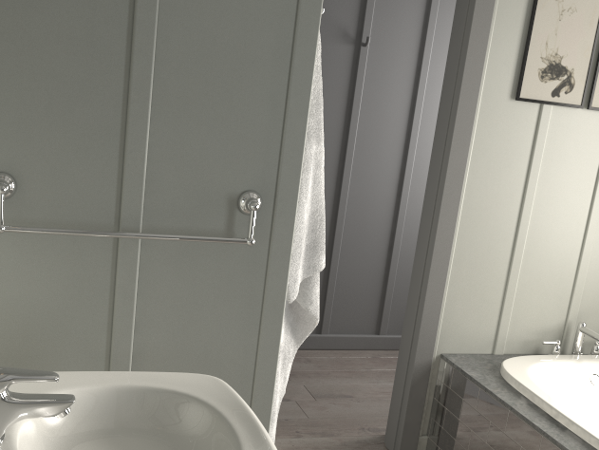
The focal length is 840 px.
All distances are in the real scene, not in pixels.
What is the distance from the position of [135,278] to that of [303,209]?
448 millimetres

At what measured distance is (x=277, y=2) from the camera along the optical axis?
1895 millimetres

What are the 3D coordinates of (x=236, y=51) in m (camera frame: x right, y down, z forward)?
(-0.14, -0.38, 1.89)

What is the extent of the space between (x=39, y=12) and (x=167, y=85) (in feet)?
0.97

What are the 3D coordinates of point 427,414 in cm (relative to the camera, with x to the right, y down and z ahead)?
(54, 80, 351)

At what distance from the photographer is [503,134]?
3.33 m

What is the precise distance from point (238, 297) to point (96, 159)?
1.53 feet

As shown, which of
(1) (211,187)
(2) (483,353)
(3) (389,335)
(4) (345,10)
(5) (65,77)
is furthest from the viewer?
(3) (389,335)

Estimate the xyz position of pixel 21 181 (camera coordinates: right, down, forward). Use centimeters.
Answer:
(-59, -9, 180)

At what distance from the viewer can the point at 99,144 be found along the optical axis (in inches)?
72.3

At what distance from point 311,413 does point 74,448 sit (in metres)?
2.41

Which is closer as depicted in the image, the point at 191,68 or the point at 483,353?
the point at 191,68

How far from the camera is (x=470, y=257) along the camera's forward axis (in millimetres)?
3402

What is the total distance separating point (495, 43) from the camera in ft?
10.6

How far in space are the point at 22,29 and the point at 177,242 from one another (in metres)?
0.55

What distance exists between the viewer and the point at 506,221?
3419 millimetres

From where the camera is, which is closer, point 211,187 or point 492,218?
point 211,187

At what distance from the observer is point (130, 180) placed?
186 centimetres

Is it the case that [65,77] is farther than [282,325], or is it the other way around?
[282,325]

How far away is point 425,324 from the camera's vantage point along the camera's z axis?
3.38 m

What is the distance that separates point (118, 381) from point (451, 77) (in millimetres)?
2045

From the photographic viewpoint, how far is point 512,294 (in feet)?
11.5

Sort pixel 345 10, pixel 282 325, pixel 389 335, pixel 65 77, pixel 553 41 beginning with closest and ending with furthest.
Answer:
1. pixel 65 77
2. pixel 282 325
3. pixel 553 41
4. pixel 345 10
5. pixel 389 335
